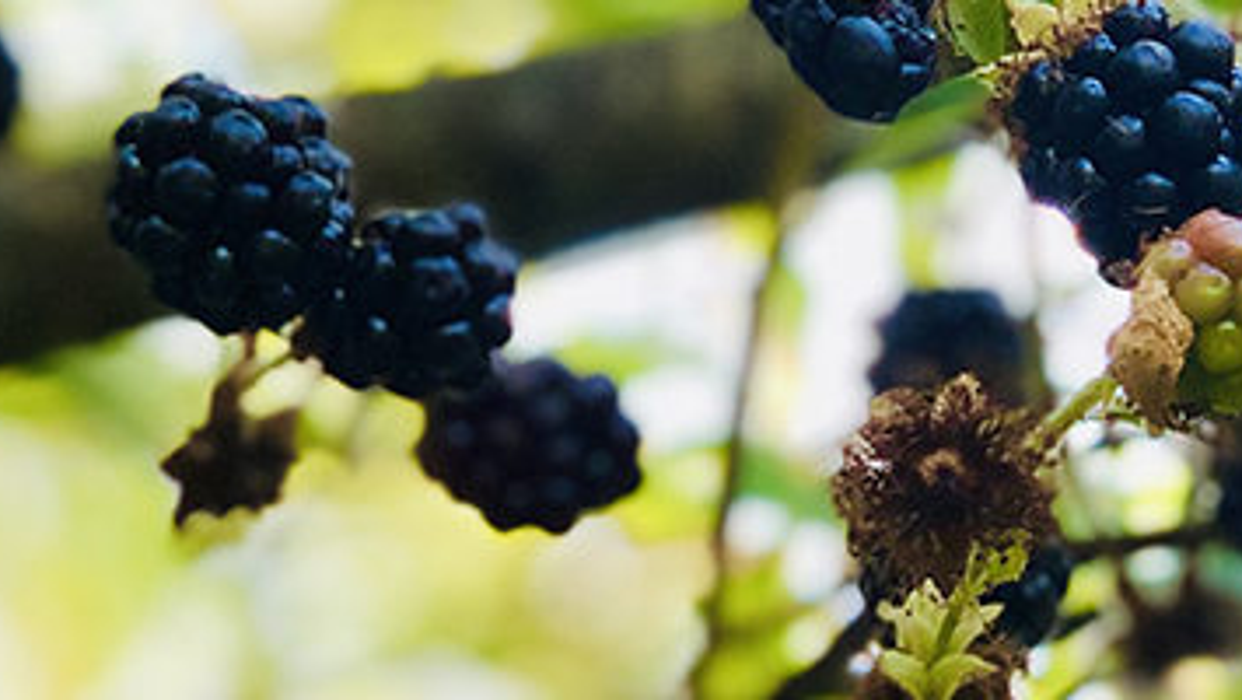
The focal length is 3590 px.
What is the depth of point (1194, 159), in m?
0.229
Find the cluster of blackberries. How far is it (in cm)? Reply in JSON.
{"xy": [355, 309], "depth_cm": 28.2}
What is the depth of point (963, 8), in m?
0.243
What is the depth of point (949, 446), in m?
0.233
